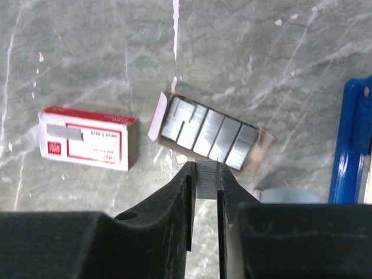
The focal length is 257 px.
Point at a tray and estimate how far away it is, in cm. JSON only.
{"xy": [157, 122], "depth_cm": 18.0}
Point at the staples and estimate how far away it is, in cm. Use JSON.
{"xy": [207, 172], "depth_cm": 15.0}
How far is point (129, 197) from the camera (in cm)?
21.9
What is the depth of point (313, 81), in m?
0.18
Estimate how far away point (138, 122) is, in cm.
19.9
